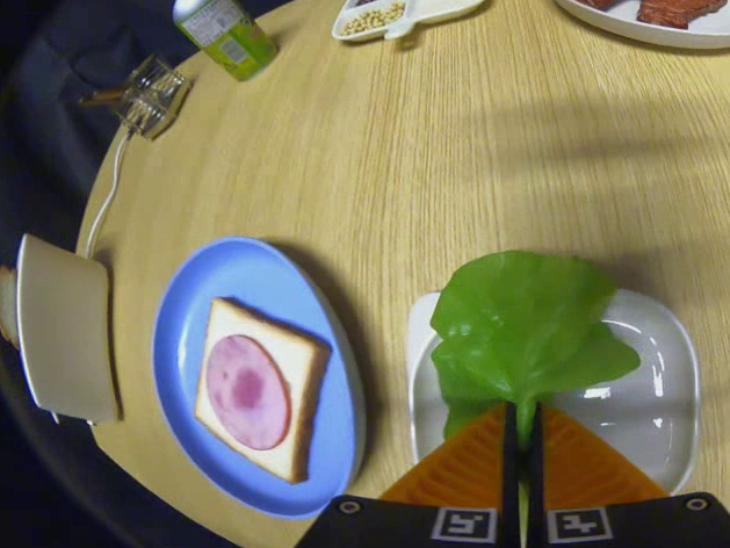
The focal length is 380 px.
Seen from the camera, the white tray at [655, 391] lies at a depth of 13.3 cm.
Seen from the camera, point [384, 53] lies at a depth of 28.8 cm.
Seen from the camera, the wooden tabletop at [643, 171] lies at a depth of 16.2 cm.
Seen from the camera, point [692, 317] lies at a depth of 13.4 cm.
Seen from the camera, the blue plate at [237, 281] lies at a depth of 27.4 cm.
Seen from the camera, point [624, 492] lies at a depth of 6.5 cm.
